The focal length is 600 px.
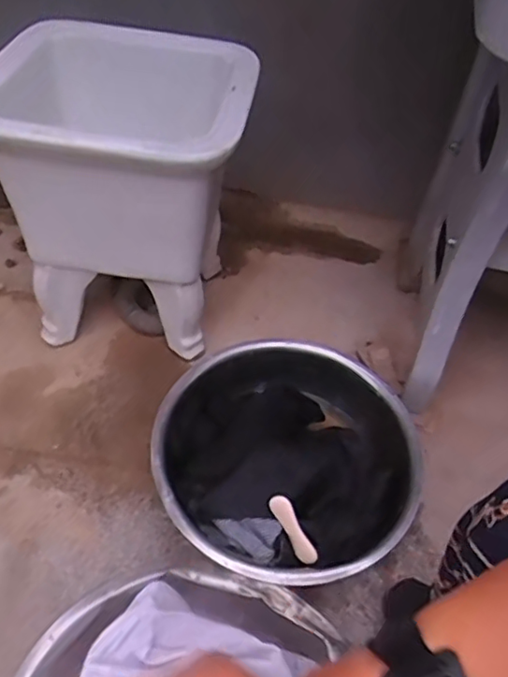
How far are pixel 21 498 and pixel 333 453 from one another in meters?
0.419

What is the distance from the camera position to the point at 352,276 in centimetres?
106.4

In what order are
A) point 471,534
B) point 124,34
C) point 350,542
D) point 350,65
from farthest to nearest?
point 350,65 → point 124,34 → point 350,542 → point 471,534

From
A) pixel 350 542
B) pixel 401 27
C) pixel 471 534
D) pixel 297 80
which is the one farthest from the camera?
pixel 297 80

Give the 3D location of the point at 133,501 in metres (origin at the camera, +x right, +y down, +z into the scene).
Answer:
(-0.163, 0.221, 0.812)

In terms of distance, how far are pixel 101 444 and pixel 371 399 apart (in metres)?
0.394

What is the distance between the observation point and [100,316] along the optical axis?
1013mm

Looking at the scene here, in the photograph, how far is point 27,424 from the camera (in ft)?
2.862

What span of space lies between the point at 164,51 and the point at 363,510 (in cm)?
67.3

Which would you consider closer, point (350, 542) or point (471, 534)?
point (471, 534)

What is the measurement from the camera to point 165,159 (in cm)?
65.9

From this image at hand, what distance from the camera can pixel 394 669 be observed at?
10.28 inches

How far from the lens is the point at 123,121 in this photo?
928 millimetres

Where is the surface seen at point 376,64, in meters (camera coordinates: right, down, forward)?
(0.211, -0.470, 1.025)

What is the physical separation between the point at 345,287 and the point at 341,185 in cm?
35.7

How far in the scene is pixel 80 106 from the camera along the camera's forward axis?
90.7cm

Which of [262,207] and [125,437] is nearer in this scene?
[125,437]

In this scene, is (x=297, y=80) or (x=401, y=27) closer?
(x=401, y=27)

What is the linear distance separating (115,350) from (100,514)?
0.875 ft

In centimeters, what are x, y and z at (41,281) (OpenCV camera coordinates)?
(-30.4, -8.1, 86.7)

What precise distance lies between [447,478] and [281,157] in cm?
82.4

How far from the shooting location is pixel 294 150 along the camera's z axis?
1.321 meters

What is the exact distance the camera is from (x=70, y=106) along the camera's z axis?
905mm
